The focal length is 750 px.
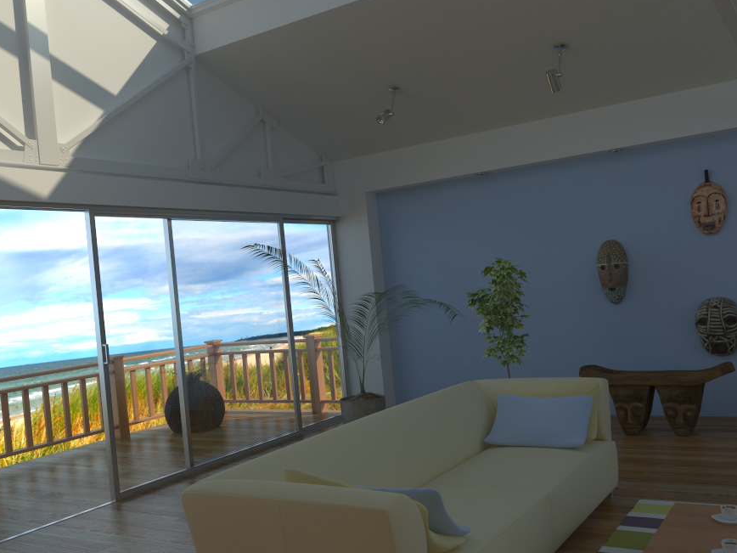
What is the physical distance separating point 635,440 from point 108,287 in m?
3.87

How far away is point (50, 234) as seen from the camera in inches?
442

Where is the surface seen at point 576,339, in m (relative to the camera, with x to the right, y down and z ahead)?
(1.80, 0.54, 6.49)

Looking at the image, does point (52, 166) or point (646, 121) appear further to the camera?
point (646, 121)

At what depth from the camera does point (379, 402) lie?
6133mm

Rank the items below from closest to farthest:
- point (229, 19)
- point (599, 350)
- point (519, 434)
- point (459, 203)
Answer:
point (519, 434)
point (229, 19)
point (599, 350)
point (459, 203)

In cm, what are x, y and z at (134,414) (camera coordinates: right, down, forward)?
(-164, 97, 527)

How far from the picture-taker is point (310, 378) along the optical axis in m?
7.07

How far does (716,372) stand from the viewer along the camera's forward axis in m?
5.20

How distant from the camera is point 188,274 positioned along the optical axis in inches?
229

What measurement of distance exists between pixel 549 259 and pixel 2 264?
8.07 m

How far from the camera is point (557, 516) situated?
3.23 metres

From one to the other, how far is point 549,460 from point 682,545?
2.94 ft

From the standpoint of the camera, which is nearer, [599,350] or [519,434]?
[519,434]

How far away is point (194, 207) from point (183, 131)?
0.63m

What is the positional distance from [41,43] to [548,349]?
15.2ft

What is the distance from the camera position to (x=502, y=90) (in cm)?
604

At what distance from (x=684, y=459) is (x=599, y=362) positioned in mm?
1691

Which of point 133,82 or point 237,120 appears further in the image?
point 237,120

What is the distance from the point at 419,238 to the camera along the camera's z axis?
23.9 ft

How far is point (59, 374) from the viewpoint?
11180 millimetres

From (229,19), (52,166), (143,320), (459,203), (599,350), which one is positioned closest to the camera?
(52,166)

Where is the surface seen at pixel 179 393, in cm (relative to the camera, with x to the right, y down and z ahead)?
(-141, 88, 564)
